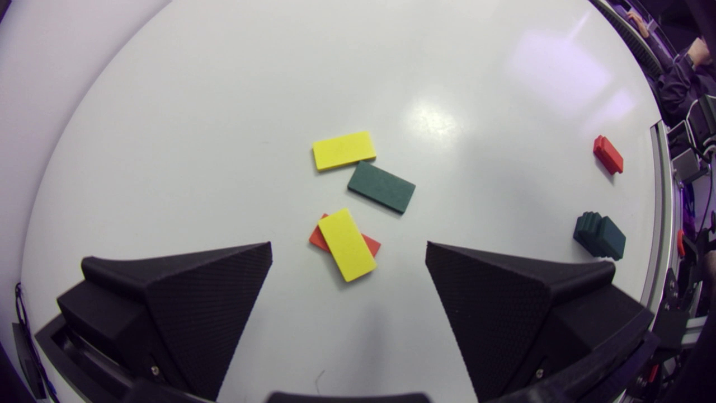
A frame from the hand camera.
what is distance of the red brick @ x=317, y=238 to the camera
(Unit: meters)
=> The distance from the camera to the red brick @ x=317, y=238 is 0.159m.
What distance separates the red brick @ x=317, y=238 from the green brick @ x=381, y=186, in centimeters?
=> The distance separating the red brick @ x=317, y=238 and the green brick @ x=381, y=186 is roughly 5.4cm.
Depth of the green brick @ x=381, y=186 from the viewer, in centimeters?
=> From the lens, the green brick @ x=381, y=186 is about 16.8cm away.
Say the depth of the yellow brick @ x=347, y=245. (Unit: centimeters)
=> The yellow brick @ x=347, y=245 lies at roughly 15.2cm from the camera.
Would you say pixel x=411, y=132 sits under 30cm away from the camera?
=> Yes.
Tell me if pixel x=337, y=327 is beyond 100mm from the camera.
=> Yes.
